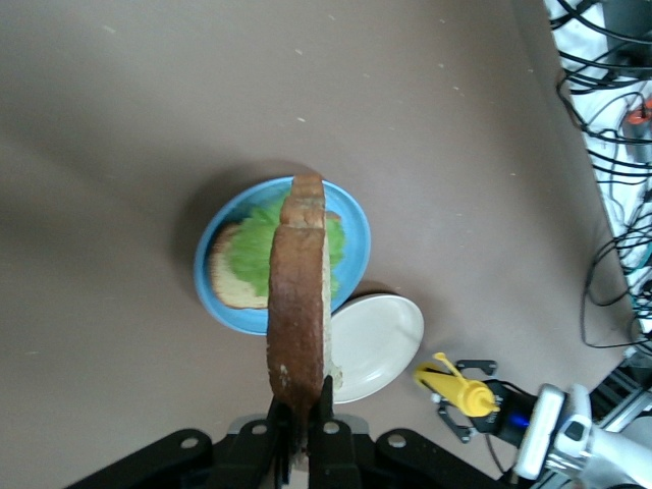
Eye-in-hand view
Q1. How far from pixel (383, 325) is the held slice at pixel (296, 316) (centimeters)? Round it.
A1. 49

Q2. For this photo, is pixel (115, 184) or the held slice at pixel (296, 316) closer to the camera?
A2. held slice at pixel (296, 316)

Q3. Checking: how far is pixel (519, 304) from my camera right now (centimeters)? Round it.
A3. 74

Q4. Depth of pixel (268, 475) from the viewer (centimeters)? Round it.
A4. 10

Q5. If I drew a straight line from pixel (519, 304) to pixel (268, 475), how long would it be (centimeters)? Round it.
A5. 74

Q6. I want to know how far pixel (157, 434) is from the camera. Use centimeters. Round it.
A6. 53

